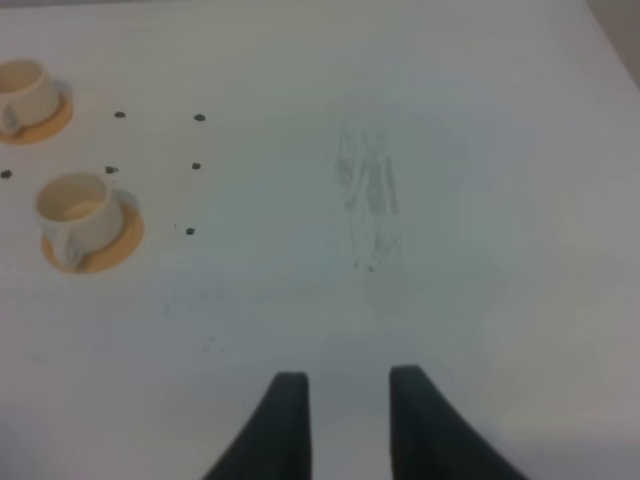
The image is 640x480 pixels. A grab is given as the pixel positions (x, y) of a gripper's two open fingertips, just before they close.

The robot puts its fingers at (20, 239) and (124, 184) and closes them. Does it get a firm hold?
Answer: Yes

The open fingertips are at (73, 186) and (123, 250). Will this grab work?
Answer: Yes

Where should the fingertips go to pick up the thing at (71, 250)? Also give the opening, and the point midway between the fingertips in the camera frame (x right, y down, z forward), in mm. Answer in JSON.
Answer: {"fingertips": [[33, 247], [136, 205]], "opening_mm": 77, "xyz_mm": [-172, -14, 450]}

